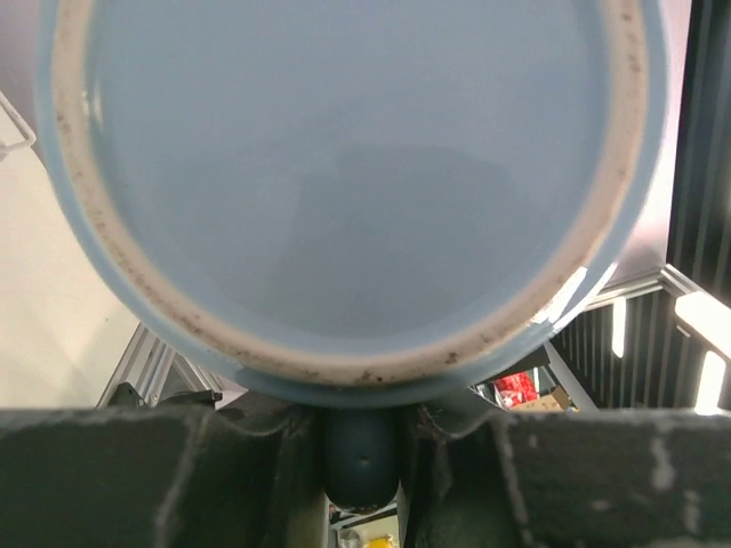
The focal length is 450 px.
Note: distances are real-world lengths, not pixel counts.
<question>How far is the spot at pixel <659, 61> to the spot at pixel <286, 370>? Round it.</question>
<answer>Approximately 0.08 m.</answer>
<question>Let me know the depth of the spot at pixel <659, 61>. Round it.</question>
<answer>Approximately 0.07 m.</answer>
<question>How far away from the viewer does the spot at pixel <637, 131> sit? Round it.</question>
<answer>Approximately 0.07 m.</answer>
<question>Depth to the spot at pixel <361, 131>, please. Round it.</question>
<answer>Approximately 0.07 m.</answer>
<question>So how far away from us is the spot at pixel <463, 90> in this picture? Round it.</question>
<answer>Approximately 0.07 m.</answer>
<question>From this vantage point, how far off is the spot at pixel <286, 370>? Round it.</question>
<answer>Approximately 0.07 m.</answer>
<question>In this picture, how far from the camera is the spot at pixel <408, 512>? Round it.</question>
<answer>Approximately 0.07 m.</answer>
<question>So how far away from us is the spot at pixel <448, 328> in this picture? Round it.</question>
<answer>Approximately 0.07 m.</answer>
